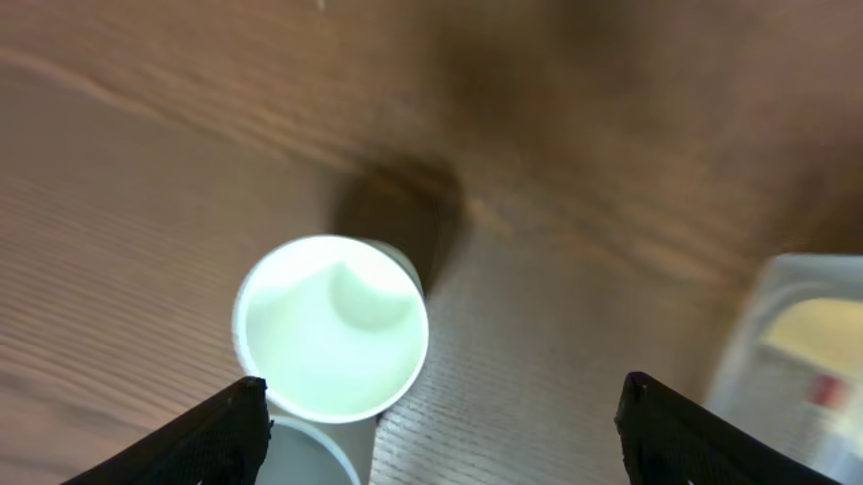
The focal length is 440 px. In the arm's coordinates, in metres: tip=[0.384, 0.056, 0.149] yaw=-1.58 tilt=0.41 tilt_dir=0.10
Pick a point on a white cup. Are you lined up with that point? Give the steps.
White cup: at (331, 318)
Going straight down, the gripper lands at: (445, 287)
Offset right in the picture ≈ -0.059 m
Offset up in the picture ≈ -0.013 m
Picture right, in the arm's axes = (cos(yaw), sin(yaw)) = (cos(-1.58), sin(-1.58)) = (-0.009, -1.000)
Picture up, in the arm's axes = (-sin(yaw), cos(yaw)) = (1.000, -0.009)
Move = offset right * picture right + offset up * picture up = -0.059 * (-0.009, -1.000) + (-0.013) * (1.000, -0.009) = (-0.012, 0.059) m
Goal = tip + move = (0.384, 0.056) + (-0.012, 0.059) = (0.372, 0.115) m
Length of the move = sqrt((-0.012)^2 + 0.059^2) = 0.060 m
Lined up (within 0.02 m)? 0.060 >= 0.02, so no
